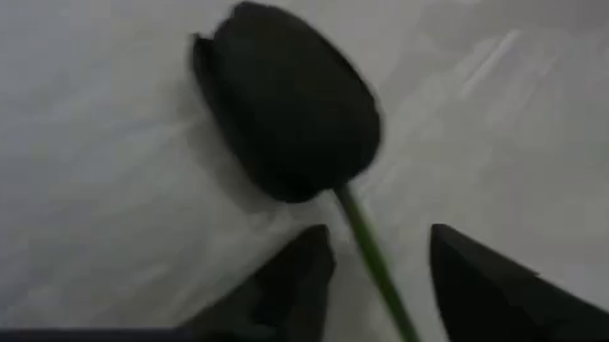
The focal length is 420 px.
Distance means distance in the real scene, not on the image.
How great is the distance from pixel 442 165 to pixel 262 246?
0.196 ft

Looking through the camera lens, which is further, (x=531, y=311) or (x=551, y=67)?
(x=551, y=67)

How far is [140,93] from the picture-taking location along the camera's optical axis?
0.10 meters

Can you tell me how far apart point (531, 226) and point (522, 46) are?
65 millimetres

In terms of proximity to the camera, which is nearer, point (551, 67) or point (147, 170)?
point (147, 170)

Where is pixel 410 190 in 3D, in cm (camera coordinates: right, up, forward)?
(3.0, -0.6, 11.8)

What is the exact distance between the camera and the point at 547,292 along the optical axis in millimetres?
65

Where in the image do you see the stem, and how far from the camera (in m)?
(368, 256), 0.105 m

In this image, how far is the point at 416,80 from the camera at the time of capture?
0.410ft

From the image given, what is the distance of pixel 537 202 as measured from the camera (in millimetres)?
135

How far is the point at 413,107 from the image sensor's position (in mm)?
123

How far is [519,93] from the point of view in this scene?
0.459ft

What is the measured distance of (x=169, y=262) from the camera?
9.4 cm

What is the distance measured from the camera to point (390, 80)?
122 millimetres

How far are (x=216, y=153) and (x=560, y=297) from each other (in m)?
0.08

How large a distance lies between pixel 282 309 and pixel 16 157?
0.06 metres

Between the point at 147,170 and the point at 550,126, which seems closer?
the point at 147,170

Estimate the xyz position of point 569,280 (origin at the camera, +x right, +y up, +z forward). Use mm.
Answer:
(92, -38, 136)
